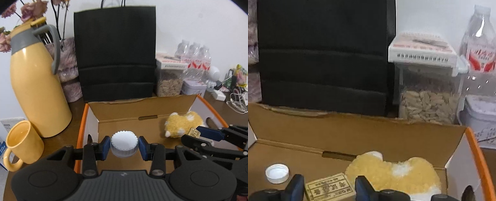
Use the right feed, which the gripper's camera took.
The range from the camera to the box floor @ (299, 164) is 12.1 in.
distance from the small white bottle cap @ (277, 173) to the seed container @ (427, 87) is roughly 10.0 in
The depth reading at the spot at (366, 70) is 15.5 in.
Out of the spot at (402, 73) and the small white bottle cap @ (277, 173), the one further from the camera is the spot at (402, 73).
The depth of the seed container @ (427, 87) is 14.7 in.
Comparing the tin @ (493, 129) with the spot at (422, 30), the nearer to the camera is the tin @ (493, 129).
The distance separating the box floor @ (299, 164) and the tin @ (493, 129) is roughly 12.0 in.
